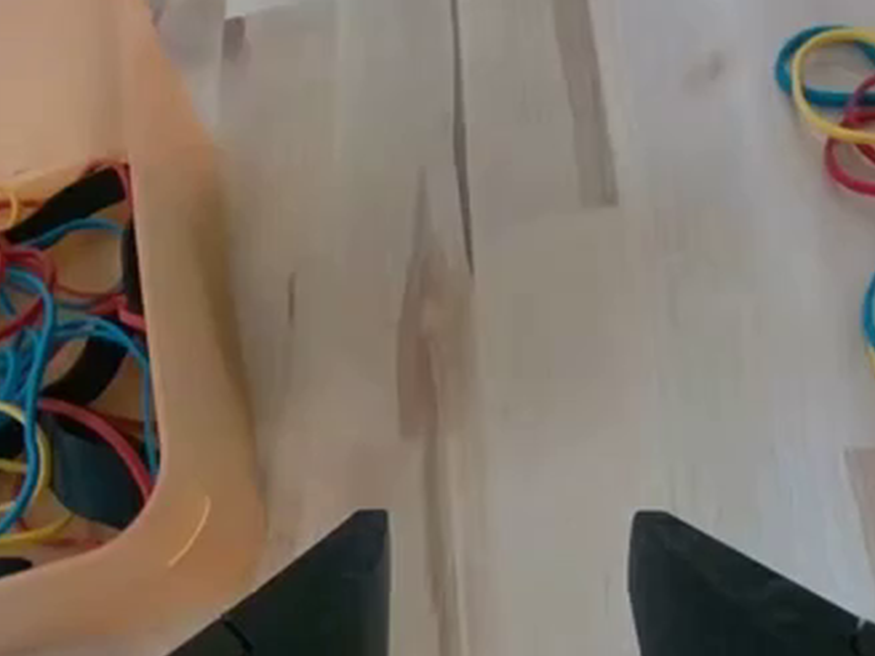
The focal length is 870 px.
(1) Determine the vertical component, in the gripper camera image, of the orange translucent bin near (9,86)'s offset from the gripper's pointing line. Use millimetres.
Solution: 55 millimetres up
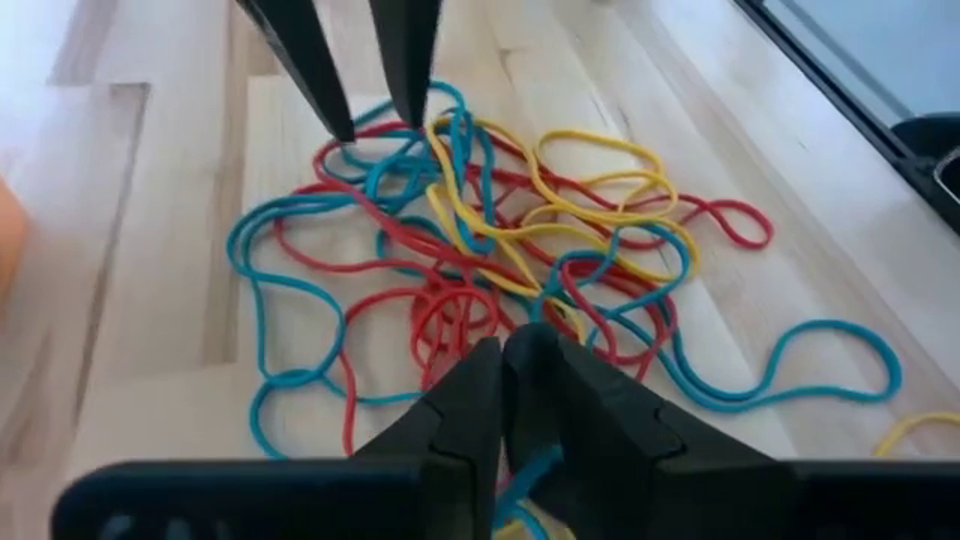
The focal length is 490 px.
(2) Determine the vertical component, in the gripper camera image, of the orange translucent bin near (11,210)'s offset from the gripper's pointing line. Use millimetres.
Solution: 18 millimetres up
